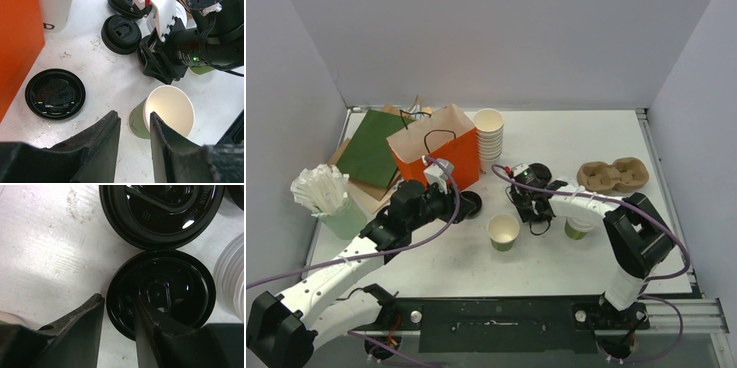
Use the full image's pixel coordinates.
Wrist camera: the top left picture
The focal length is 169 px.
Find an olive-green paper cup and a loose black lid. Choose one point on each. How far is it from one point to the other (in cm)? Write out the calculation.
Olive-green paper cup: at (170, 110), depth ~ 31.1 cm
Loose black lid: at (55, 93), depth ~ 28.5 cm
Offset in the image plane ~ 20.2 cm
Depth offset = 31.1 - 28.5 = 2.6 cm
Straight-line distance = sqrt(offset in the image plane**2 + depth offset**2) = sqrt(20.2**2 + 2.6**2) = 20.4 cm
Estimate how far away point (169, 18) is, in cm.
24.4
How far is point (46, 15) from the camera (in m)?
0.27
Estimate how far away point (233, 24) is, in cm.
17.3
